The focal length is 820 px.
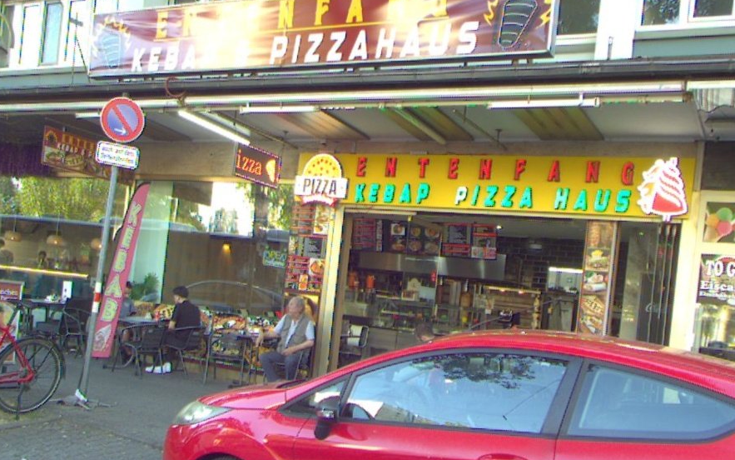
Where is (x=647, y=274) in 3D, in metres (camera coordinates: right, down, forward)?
(3.61, 0.57, 10.91)

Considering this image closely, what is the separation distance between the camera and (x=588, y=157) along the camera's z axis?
9693mm

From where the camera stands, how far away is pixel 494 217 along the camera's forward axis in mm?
10341

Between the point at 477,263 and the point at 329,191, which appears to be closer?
the point at 329,191

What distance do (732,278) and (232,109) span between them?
18.8 feet

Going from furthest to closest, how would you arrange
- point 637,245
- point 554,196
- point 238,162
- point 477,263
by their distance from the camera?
point 477,263 > point 637,245 > point 238,162 > point 554,196

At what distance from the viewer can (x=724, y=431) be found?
12.8 ft

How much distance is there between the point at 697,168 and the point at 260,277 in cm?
825

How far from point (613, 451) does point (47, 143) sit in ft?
31.2

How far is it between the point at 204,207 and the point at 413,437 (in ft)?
33.0

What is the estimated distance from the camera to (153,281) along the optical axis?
42.2ft

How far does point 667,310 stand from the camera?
29.9ft

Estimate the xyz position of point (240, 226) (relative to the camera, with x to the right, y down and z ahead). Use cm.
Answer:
(-188, -5, 1205)

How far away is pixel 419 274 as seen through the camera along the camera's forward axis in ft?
51.0

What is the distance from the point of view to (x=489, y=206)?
10012 millimetres

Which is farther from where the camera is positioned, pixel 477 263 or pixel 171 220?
pixel 477 263

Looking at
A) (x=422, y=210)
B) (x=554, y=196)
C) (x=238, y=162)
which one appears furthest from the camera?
(x=238, y=162)

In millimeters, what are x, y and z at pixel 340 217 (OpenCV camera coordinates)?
(-368, -157, 11030)

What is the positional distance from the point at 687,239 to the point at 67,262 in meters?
14.6

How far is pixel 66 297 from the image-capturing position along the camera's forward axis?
1293 centimetres

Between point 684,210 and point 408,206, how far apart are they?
3251mm

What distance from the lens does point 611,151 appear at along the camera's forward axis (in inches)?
378
